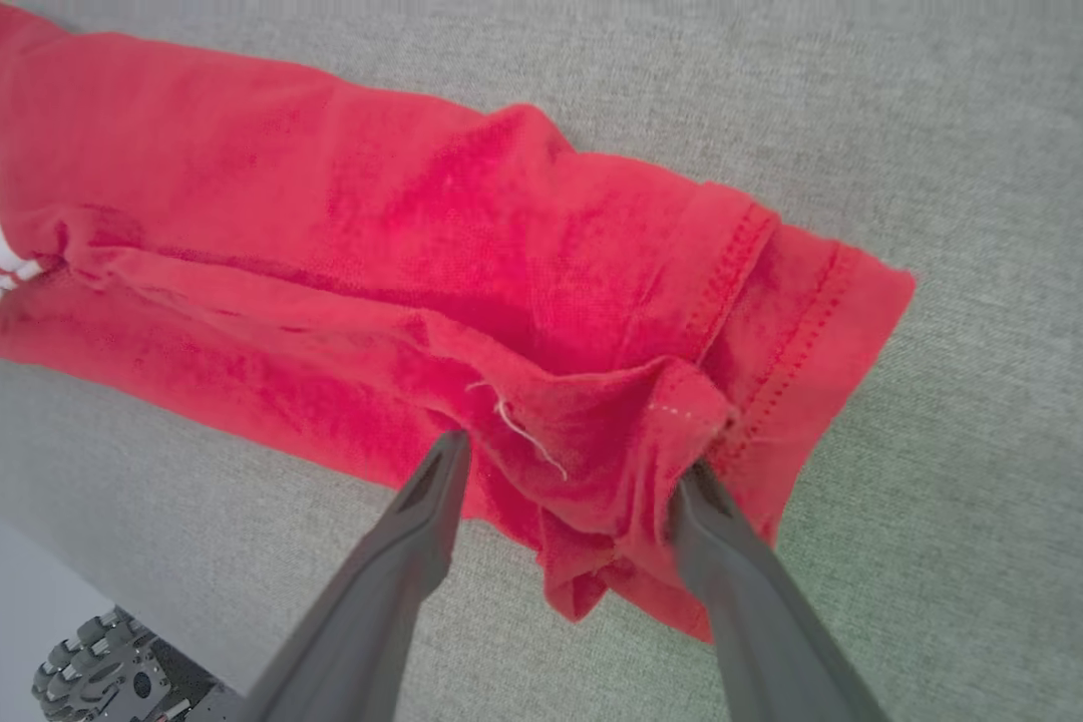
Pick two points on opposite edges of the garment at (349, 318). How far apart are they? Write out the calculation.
True span ≈ 12.1 cm
Edge pixels: (296, 454), (437, 99)
Span in pixels = √((437 − 296)² + (454 − 99)²) = 382 px
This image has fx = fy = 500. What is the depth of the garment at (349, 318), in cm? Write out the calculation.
Depth = focal length × true span ÷ span in pixels = 500 × 12.1 ÷ 382 = 15.8 cm
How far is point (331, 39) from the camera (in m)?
0.172
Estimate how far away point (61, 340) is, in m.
0.194
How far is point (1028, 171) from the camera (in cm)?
11.7
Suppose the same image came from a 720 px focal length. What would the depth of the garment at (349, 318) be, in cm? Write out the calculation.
Depth = focal length × true span ÷ span in pixels = 720 × 12.1 ÷ 382 = 22.8 cm
